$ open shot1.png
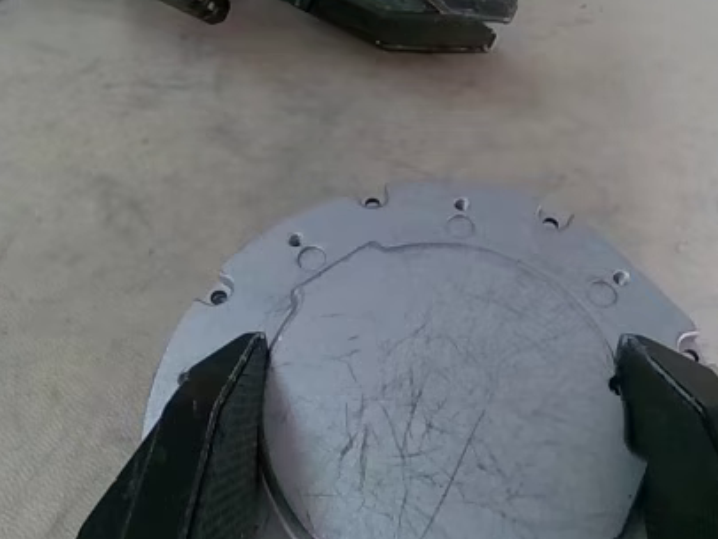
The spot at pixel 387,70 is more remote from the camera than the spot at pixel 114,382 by 1.4 inches.
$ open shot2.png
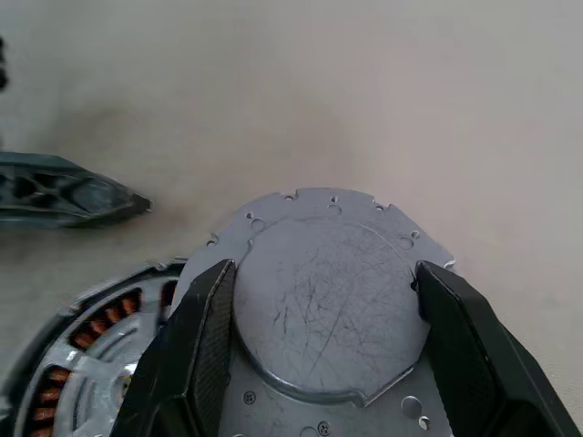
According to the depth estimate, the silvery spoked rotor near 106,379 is 4.7 inches from the camera.
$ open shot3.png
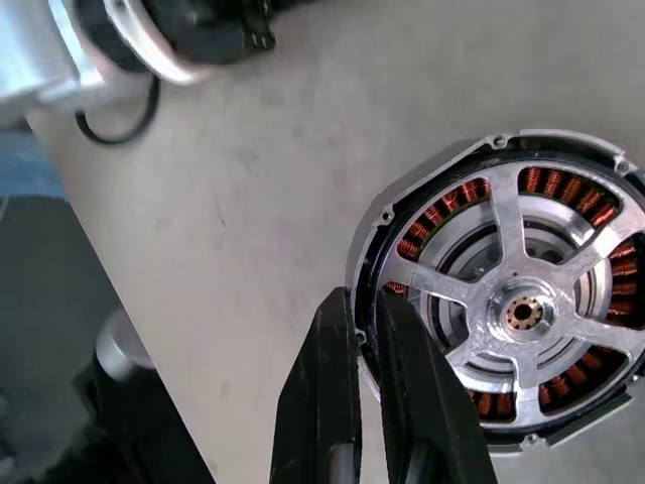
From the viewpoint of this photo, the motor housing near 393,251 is 3.9 inches away.
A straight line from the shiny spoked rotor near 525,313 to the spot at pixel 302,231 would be 5.0 inches long.
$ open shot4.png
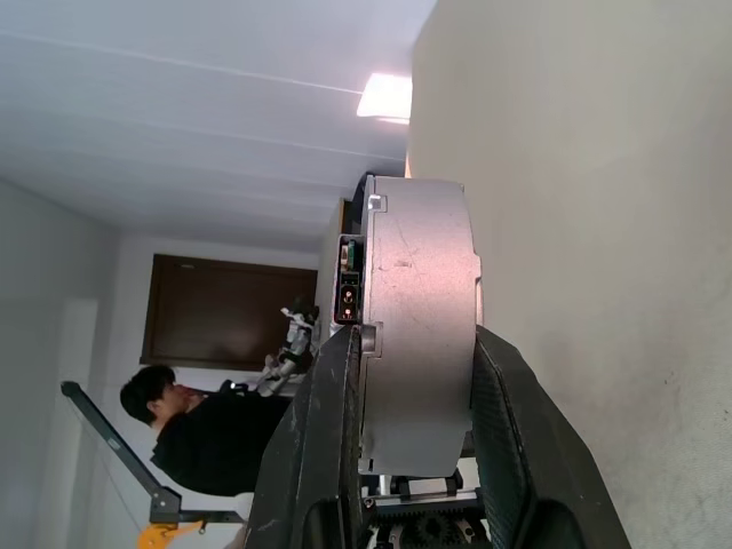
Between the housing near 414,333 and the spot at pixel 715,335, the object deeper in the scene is the spot at pixel 715,335.
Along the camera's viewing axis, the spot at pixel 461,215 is 4.1 inches out.
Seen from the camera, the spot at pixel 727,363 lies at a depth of 7.2 inches.
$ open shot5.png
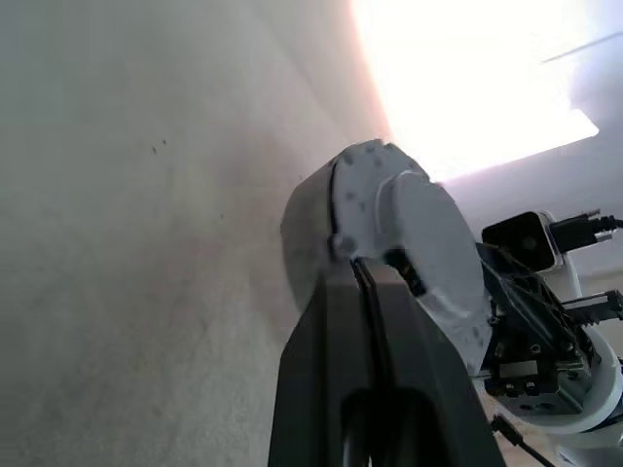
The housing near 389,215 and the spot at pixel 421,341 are 2.6 inches apart.
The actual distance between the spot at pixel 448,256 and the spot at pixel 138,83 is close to 5.5 inches.
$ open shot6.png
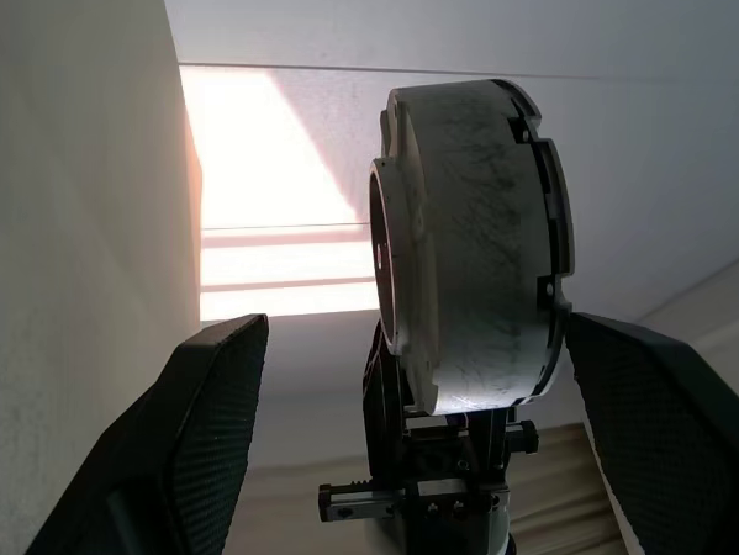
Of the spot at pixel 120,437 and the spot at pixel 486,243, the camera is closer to the spot at pixel 120,437.
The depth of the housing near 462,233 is 3.6 inches.
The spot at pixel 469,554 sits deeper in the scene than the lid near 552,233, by 3.8 inches.
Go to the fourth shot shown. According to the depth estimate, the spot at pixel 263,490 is 2.5 inches from the camera.
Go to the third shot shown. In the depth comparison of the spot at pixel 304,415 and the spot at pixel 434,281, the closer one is the spot at pixel 304,415.
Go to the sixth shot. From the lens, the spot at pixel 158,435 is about 2.4 inches away.
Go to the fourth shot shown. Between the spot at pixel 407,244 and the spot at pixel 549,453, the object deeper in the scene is the spot at pixel 407,244.
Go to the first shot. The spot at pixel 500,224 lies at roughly 4.7 inches from the camera.
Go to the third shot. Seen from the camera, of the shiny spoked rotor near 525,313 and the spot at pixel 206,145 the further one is the spot at pixel 206,145.
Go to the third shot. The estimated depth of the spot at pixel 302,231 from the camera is 8.1 inches.
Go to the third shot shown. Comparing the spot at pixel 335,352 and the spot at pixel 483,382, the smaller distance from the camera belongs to the spot at pixel 335,352.
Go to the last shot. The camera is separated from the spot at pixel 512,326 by 3.7 inches.
